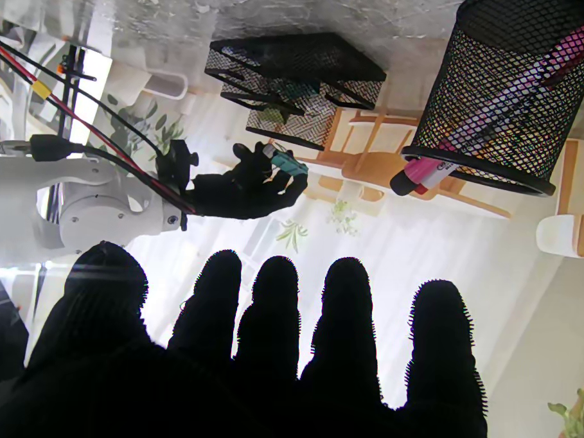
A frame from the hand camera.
distance camera to pixel (x=161, y=265): 0.927 m.
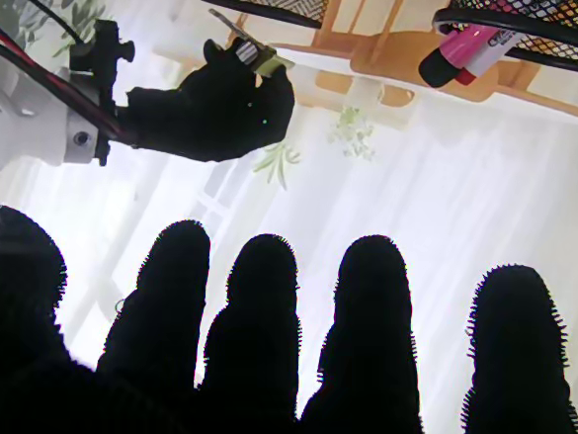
distance camera to pixel (x=489, y=203): 0.504 m.
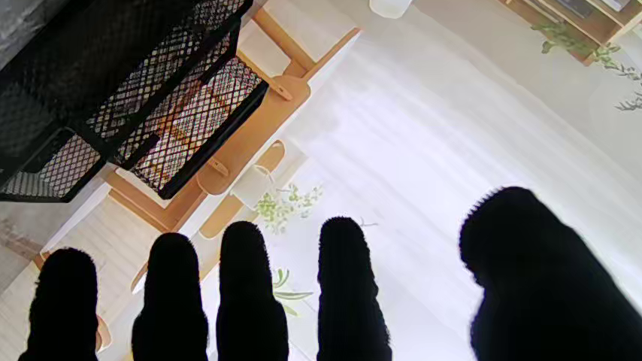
distance camera to pixel (x=607, y=98): 0.512 m.
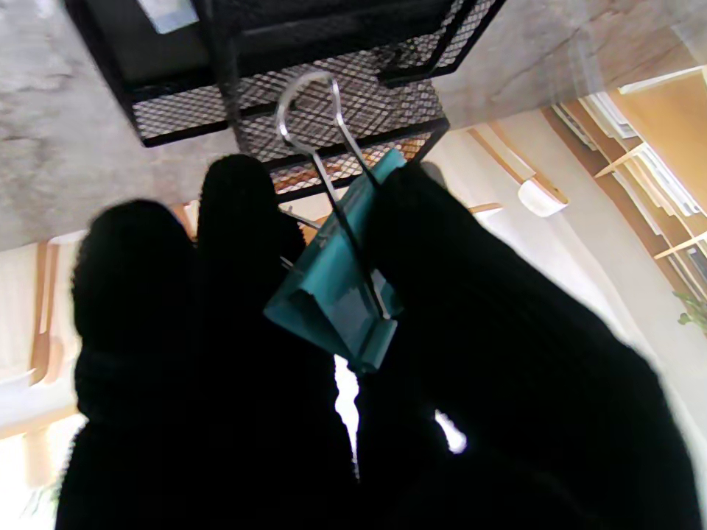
distance camera to pixel (x=161, y=103): 0.230 m.
